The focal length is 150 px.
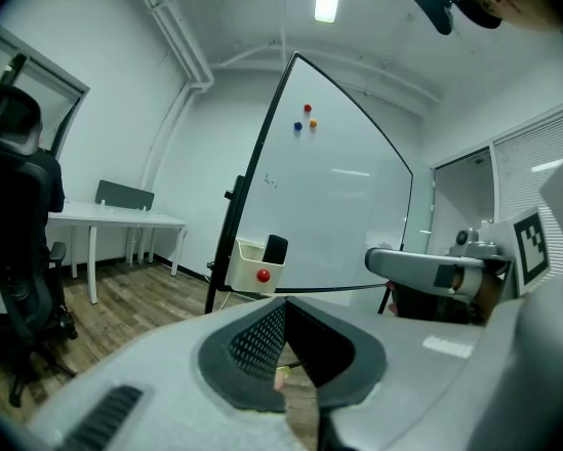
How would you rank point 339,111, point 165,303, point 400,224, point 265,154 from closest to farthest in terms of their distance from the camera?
1. point 265,154
2. point 339,111
3. point 400,224
4. point 165,303

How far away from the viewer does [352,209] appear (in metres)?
0.64

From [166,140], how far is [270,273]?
2.60m

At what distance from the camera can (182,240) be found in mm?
1944

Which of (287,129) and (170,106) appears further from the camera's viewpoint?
(170,106)

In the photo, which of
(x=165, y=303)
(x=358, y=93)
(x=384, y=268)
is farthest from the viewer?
(x=358, y=93)

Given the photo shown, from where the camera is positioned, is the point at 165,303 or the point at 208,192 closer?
the point at 165,303

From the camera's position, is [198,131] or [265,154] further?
[198,131]

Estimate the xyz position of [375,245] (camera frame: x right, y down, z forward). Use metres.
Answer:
(0.524, 0.113, 0.783)

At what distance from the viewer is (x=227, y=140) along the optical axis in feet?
6.37

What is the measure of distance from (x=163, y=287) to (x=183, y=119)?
8.129 ft

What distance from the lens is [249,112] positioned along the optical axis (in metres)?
1.93

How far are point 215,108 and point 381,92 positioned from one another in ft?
8.54

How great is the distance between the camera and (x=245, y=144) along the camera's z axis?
6.351ft

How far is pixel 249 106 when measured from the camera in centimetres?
193.0

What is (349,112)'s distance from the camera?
575 mm

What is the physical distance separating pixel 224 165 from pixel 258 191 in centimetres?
181.9

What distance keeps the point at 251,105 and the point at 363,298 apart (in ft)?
9.73

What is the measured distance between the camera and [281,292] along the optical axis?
0.52m

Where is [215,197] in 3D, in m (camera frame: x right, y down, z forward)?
(-0.876, -0.376, 1.958)

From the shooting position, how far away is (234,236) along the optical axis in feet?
1.36

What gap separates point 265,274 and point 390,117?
293.1 cm

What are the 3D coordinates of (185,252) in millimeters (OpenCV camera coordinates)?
(-1376, 393, 1993)
